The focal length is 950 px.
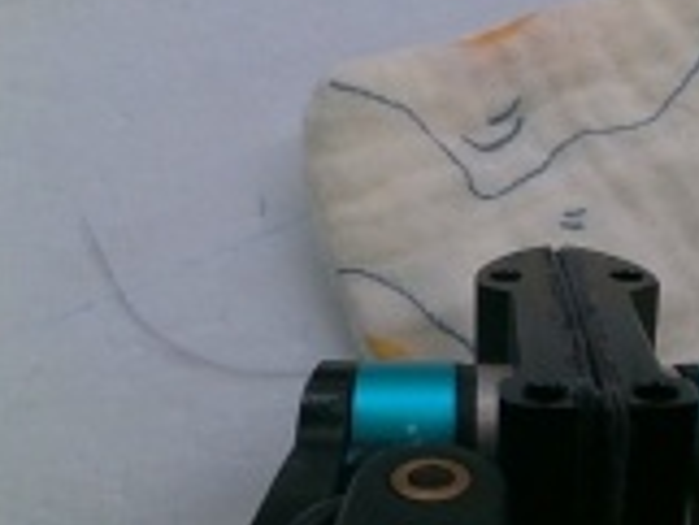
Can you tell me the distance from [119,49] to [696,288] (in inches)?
3.80

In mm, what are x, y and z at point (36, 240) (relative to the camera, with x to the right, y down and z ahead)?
(-42, -3, 134)

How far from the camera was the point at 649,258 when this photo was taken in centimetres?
10.9

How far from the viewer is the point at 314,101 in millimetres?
142

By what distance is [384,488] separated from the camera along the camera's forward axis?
0.067 metres

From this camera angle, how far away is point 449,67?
142mm

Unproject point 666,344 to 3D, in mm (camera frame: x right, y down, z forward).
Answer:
(36, 9, 102)

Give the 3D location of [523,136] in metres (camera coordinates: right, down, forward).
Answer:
(0.025, -0.018, 0.134)

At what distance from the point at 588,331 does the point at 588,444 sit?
1.3 cm

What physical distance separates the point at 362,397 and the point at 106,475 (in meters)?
0.046

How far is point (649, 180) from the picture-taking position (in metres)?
0.120

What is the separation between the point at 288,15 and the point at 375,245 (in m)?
0.054

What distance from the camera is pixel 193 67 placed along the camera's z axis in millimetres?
150

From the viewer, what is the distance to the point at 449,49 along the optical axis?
0.476 ft

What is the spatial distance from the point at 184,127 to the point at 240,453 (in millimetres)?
53

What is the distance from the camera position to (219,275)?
5.06 inches

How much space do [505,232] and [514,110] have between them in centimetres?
3.0

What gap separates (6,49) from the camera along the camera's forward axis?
0.510 feet

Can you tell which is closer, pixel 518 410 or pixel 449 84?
pixel 518 410

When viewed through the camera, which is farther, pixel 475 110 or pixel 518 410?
pixel 475 110
